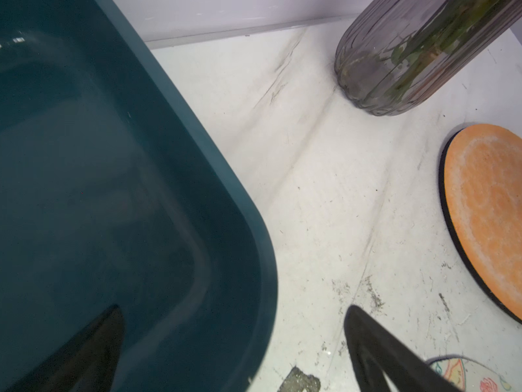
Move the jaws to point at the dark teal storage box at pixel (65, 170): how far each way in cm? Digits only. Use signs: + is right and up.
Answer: (-11.3, 3.6)
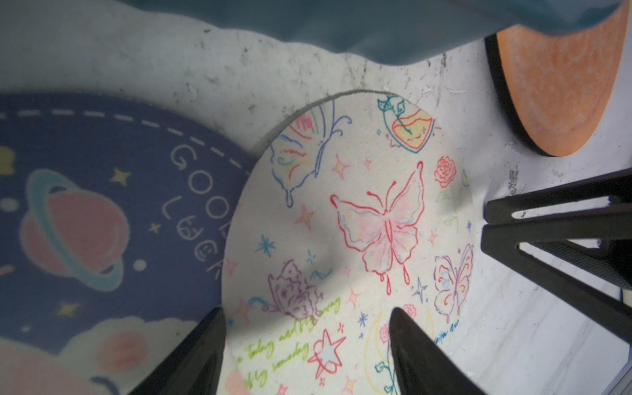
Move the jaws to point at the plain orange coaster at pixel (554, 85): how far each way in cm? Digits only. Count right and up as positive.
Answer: (19.3, 8.1)
